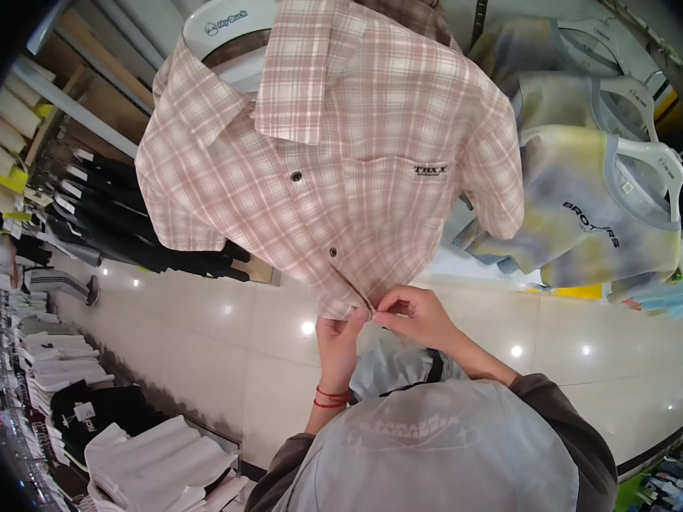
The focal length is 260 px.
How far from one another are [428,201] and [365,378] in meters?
0.344

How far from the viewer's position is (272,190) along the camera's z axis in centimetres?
25.6

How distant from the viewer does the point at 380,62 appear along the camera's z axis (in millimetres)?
141

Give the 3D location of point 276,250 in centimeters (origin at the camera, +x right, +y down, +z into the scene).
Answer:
(-6.5, -0.6, 25.8)

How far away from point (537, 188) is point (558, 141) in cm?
11.4

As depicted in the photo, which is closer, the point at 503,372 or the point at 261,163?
the point at 261,163

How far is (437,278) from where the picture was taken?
107.5cm

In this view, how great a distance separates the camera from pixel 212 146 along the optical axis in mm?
207

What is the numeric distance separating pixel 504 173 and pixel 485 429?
0.237 metres

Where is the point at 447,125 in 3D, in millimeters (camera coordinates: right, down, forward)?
(82, -105, 179)

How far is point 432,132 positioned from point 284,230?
174mm

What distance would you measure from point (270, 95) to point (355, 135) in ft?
0.289

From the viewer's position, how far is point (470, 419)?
199 mm

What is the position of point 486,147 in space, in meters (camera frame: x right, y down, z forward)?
(0.115, -0.090, 0.176)

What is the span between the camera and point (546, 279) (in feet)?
1.752

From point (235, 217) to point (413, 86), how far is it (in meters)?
0.192

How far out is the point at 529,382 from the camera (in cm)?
25.9

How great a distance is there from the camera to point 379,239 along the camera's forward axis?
35.6 centimetres

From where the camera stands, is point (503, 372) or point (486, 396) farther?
point (503, 372)

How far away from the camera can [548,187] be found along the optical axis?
10.89 inches
